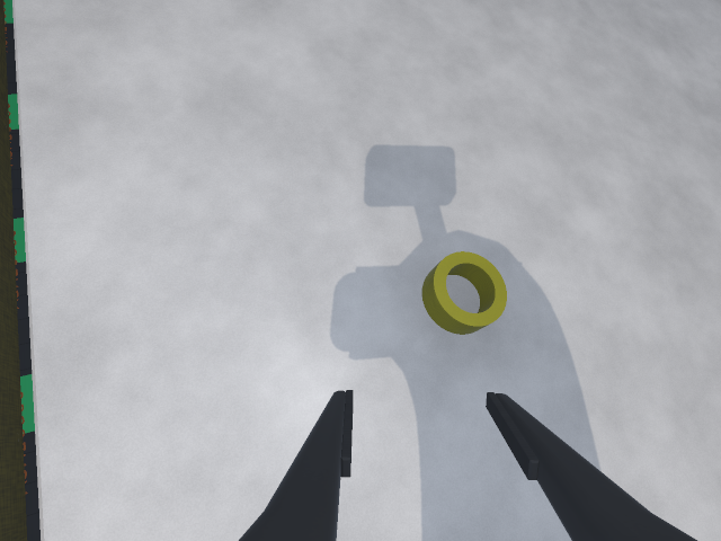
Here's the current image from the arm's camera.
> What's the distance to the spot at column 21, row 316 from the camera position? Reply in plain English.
The spot at column 21, row 316 sits about 81.6 centimetres away.
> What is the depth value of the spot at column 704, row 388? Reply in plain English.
Approximately 28.6 centimetres.
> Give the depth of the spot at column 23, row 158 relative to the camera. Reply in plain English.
Close to 23.6 centimetres.
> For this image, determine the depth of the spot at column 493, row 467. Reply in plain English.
Maybe 23.2 centimetres.
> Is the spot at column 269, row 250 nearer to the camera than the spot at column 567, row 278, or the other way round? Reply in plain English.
Closer: the spot at column 269, row 250
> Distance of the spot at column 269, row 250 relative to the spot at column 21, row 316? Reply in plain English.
Around 83.5 centimetres, point to point.
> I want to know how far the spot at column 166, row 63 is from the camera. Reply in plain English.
28.5 centimetres.
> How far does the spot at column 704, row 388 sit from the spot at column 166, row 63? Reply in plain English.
It comes to 42.8 centimetres.
